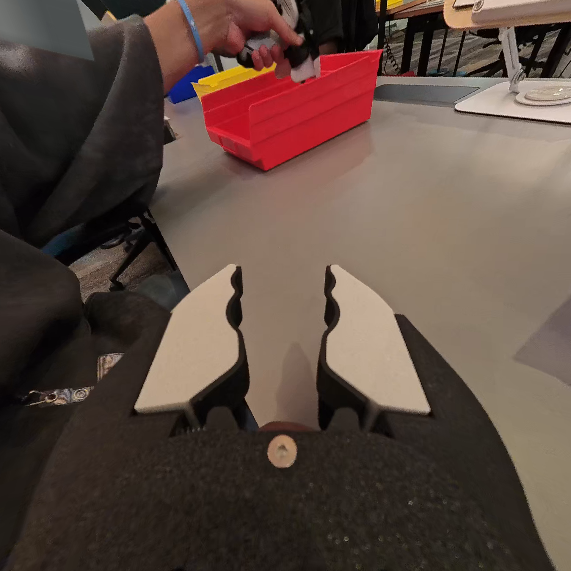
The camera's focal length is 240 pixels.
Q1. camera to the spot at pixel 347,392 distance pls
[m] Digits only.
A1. 0.067

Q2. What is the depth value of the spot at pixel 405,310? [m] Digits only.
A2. 0.201

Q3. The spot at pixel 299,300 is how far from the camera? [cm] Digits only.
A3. 23.1

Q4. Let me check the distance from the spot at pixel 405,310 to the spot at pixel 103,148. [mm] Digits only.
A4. 414

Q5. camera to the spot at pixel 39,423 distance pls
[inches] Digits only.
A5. 7.0

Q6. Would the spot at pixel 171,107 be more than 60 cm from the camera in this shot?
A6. Yes

